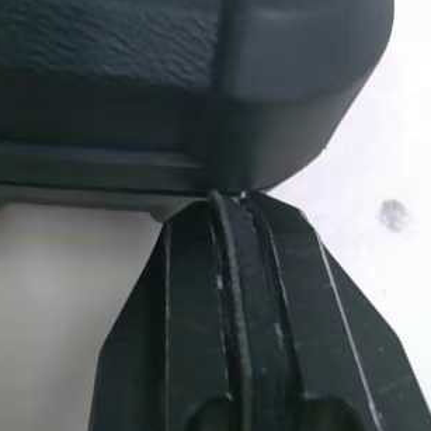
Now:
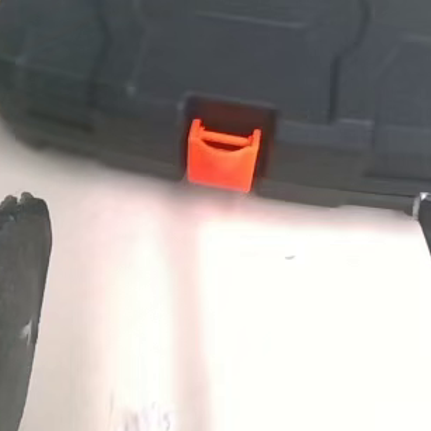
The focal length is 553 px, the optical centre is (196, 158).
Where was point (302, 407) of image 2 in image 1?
out of view
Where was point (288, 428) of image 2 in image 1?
out of view
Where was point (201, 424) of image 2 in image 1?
out of view
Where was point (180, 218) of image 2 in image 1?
out of view
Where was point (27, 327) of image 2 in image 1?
out of view
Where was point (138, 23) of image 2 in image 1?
out of view
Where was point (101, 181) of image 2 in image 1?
out of view
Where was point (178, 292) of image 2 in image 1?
out of view
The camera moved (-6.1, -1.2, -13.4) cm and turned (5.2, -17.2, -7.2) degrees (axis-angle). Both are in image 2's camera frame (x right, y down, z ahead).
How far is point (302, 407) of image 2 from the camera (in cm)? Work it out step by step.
Match in image 1: out of view, so can't triangulate
Depth by eye ~ 22.1 cm
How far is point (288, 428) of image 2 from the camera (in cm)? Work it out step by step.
Match in image 1: out of view, so can't triangulate
Depth by eye ~ 21.7 cm
